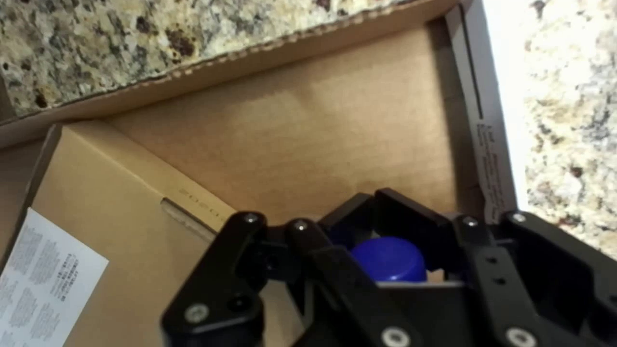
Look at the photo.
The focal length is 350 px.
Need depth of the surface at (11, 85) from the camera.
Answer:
approximately 20 centimetres
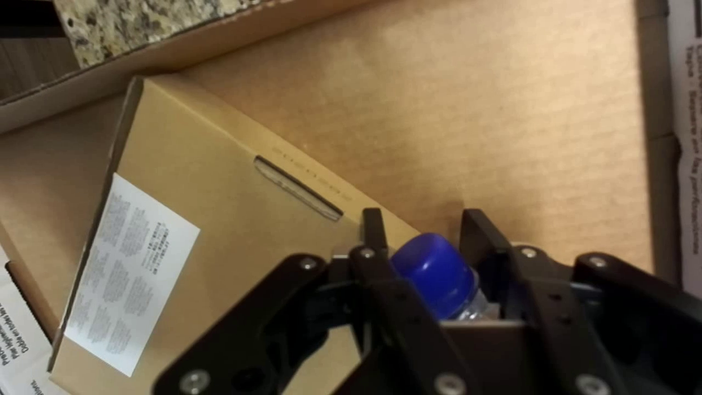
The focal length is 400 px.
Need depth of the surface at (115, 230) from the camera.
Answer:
approximately 20 centimetres
